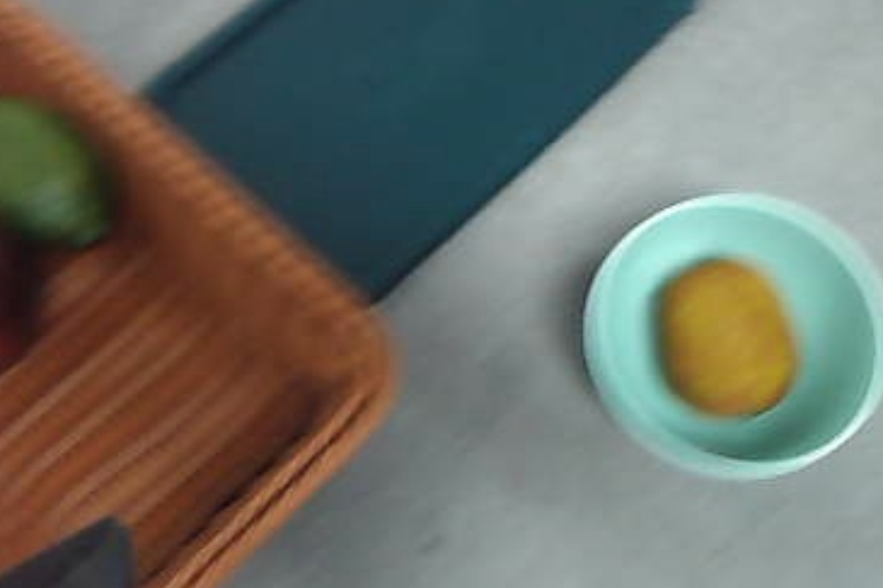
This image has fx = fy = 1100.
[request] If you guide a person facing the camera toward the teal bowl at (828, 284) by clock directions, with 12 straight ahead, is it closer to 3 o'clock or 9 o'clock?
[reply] 9 o'clock
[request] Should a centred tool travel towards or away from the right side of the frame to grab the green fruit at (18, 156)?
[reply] away from
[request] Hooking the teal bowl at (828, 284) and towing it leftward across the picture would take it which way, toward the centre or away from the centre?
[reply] toward the centre
